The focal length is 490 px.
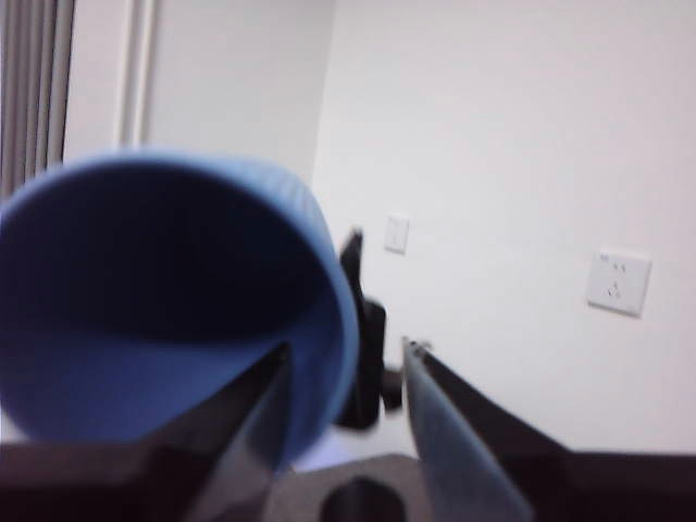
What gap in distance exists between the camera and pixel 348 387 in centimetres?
10.3

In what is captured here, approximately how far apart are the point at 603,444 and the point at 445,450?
822mm

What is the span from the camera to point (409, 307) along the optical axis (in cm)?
112.4

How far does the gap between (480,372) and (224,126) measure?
82.3 centimetres

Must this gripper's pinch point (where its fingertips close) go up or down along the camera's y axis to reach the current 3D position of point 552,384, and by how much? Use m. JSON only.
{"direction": "down", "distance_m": 0.189}

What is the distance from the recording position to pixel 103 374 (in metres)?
0.13

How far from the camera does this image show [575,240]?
861 mm

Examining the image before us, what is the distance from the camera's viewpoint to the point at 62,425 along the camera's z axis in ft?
0.35

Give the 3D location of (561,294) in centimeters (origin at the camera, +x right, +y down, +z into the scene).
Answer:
(36.2, 6.1, 87.0)

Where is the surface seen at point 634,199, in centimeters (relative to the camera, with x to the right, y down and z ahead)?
(44.9, -9.7, 79.6)

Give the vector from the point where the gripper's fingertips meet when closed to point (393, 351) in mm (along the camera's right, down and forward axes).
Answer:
(86, 191, 1043)

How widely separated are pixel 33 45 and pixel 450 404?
4.250 feet

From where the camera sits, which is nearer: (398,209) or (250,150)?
(398,209)

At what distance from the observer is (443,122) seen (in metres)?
1.09

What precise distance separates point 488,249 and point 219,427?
3.119 feet

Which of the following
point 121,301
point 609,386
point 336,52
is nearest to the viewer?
point 121,301

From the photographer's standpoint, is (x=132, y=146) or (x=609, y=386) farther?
(x=132, y=146)

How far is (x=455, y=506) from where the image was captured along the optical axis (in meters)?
0.10

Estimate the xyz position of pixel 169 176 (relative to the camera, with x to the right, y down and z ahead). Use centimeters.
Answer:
(-5.0, -2.2, 13.2)

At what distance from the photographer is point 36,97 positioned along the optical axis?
42.65 inches

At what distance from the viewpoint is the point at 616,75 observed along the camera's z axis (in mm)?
832

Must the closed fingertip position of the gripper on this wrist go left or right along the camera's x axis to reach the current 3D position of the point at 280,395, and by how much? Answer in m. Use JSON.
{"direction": "left", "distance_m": 0.018}

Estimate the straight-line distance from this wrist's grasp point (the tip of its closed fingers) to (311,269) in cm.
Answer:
7.4

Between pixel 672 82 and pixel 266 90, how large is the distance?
88.4cm

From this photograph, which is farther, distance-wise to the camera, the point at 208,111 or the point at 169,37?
the point at 208,111

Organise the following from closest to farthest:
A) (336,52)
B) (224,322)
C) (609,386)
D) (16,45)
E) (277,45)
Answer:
(224,322)
(609,386)
(16,45)
(277,45)
(336,52)

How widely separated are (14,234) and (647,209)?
34.01 inches
